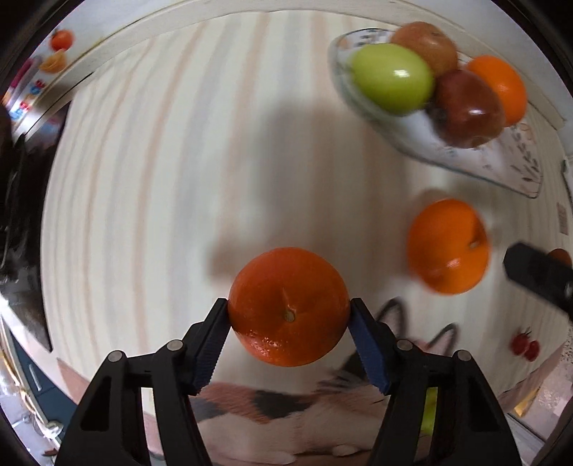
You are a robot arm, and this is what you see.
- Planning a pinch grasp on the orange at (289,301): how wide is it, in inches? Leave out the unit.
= 2.2
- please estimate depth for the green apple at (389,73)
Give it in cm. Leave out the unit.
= 9.0
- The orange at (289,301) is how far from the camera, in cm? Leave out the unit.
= 9.0
